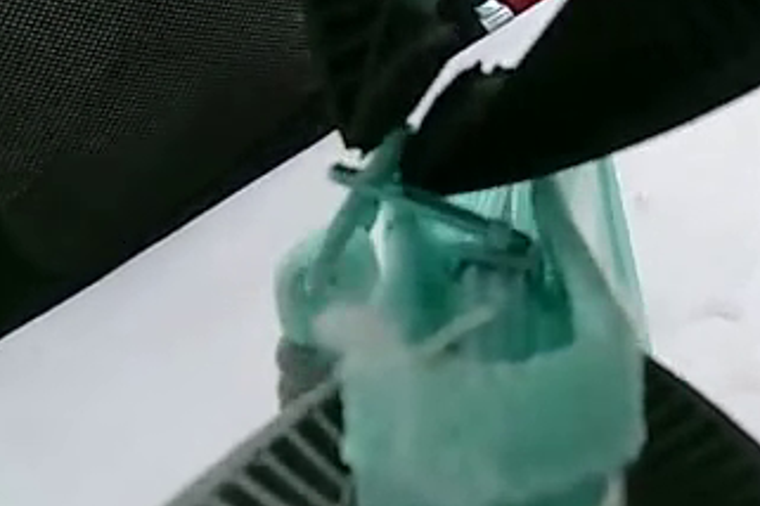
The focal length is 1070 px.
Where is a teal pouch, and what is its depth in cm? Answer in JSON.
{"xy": [479, 325], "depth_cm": 11.3}
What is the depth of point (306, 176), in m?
0.535
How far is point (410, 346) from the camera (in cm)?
11.0
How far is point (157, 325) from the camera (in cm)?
47.8
